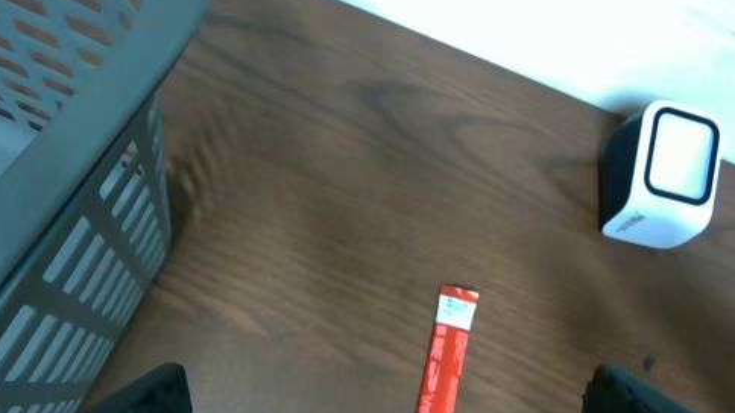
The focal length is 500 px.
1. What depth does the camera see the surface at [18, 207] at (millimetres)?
125 mm
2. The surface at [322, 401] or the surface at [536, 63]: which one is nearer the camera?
the surface at [322, 401]
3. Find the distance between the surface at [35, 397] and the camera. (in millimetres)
236 mm
